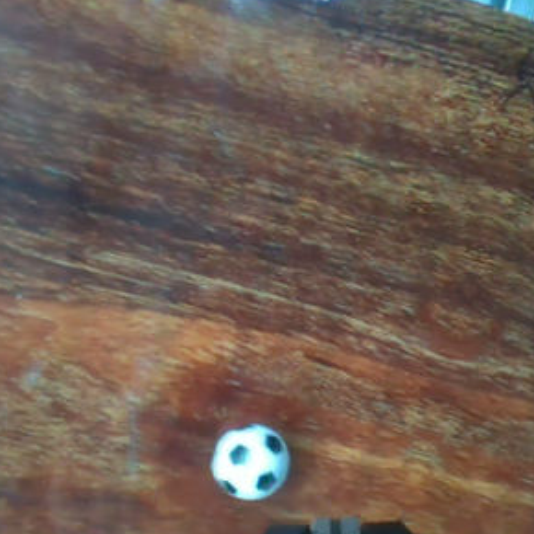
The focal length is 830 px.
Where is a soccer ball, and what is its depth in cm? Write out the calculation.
Location: (249, 461)
Edges: (214, 472), (287, 454)
Size in pixels = sqrt((287 - 214)**2 + (472 - 454)**2) = 75 px
True size ~ 3.3 cm
Depth = focal length * true size / size in pixels = 830 * 3.3 / 75 = 36.5 cm
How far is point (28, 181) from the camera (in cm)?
35.9
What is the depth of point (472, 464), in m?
0.409
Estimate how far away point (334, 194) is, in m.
0.388
